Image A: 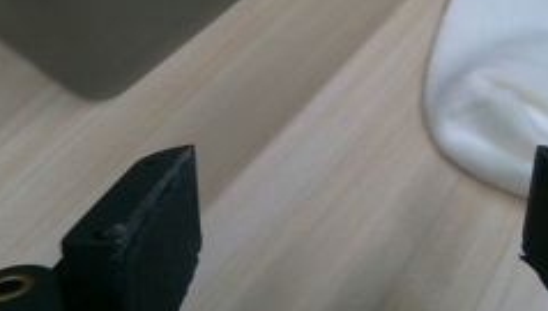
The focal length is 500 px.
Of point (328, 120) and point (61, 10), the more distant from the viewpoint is point (328, 120).
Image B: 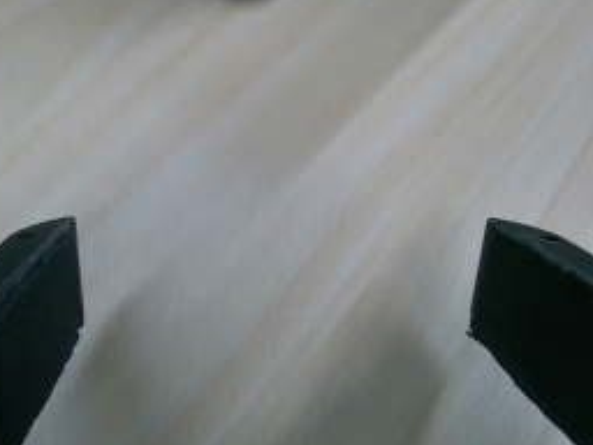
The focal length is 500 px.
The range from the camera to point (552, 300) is 8.3 cm.
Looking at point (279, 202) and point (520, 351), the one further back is point (279, 202).
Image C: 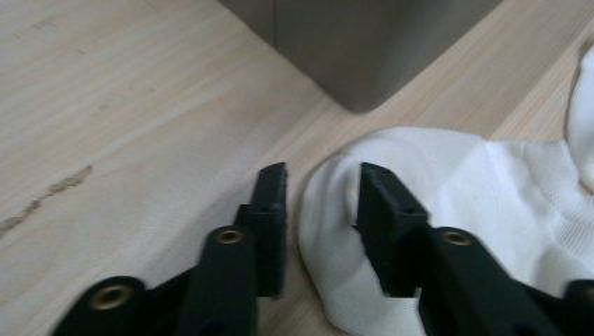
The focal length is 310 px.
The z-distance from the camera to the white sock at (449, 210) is 11.5 cm.
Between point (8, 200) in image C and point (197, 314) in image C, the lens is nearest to point (197, 314) in image C.
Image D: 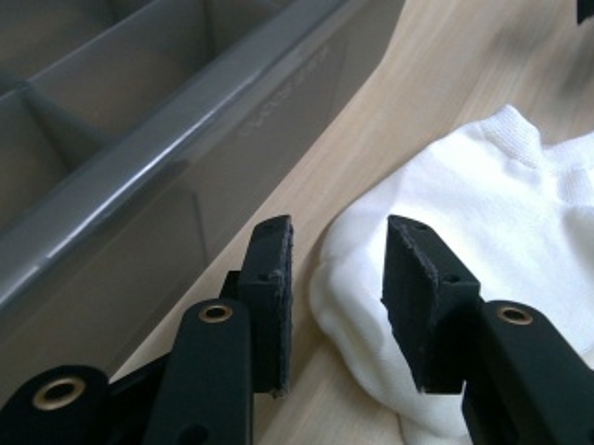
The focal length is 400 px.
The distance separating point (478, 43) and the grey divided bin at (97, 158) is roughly 22.5 cm.
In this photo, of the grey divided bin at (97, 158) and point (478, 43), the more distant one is point (478, 43).
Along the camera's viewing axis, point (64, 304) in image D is 7.2 cm out.
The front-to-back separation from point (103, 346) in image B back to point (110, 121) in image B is 2.4 cm.
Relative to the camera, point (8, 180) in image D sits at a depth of 11.9 cm.
